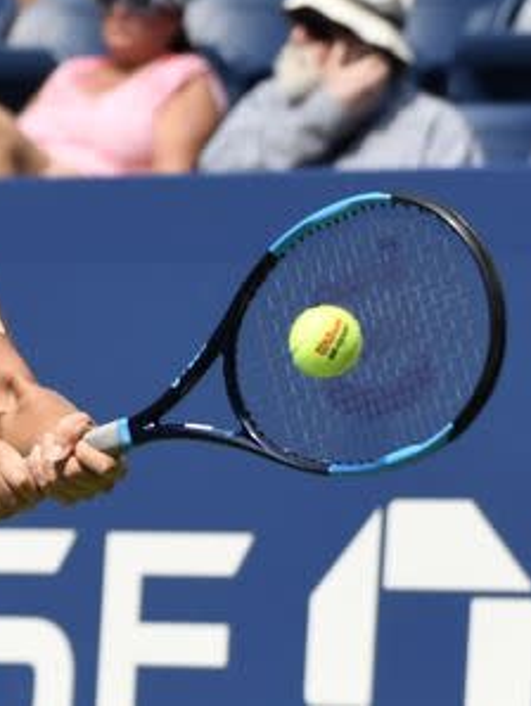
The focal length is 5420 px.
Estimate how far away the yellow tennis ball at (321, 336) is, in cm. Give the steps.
Edge pixels: (287, 341), (363, 341)
Real span ≈ 10.2 cm
Apparent span = 363 - 287 = 76 px
Depth = focal length × real span / apparent span = 5420 × 10.2 / 76 = 727.4 cm
